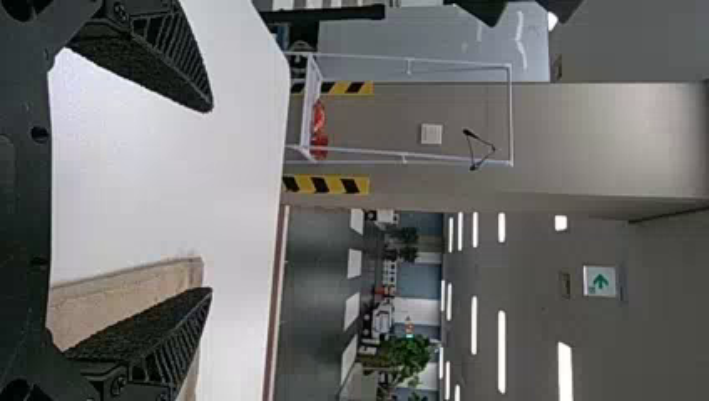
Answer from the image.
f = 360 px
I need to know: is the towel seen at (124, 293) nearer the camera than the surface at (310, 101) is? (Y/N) Y
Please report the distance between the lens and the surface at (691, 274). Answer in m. about 2.11 m
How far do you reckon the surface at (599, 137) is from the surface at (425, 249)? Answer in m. about 8.94 m
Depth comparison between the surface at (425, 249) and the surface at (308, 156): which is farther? the surface at (425, 249)
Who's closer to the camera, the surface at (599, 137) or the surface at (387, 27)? the surface at (599, 137)
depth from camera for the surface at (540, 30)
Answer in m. about 2.25 m
